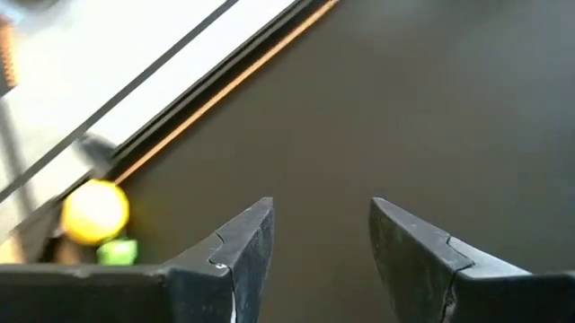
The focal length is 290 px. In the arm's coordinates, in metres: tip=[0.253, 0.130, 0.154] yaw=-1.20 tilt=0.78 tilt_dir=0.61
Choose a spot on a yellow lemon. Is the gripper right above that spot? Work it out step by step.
Yellow lemon: pixel (94, 209)
Where the gripper would land: (344, 257)
Offset right in the image ~ -0.246 m
Offset up in the image ~ 0.047 m
Image right, in the arm's axes = (cos(yaw), sin(yaw)) = (cos(-1.20), sin(-1.20)) = (0.362, -0.932)
Image up, in the arm's axes = (-sin(yaw), cos(yaw)) = (0.932, 0.362)
Move = offset right * image right + offset up * image up = -0.246 * (0.362, -0.932) + 0.047 * (0.932, 0.362) = (-0.045, 0.246) m
New position = tip + move = (0.253, 0.130) + (-0.045, 0.246) = (0.208, 0.376) m
Length of the move = sqrt((-0.045)**2 + 0.246**2) = 0.250 m
Lined up (within 0.02 m)? 0.250 >= 0.02, so no
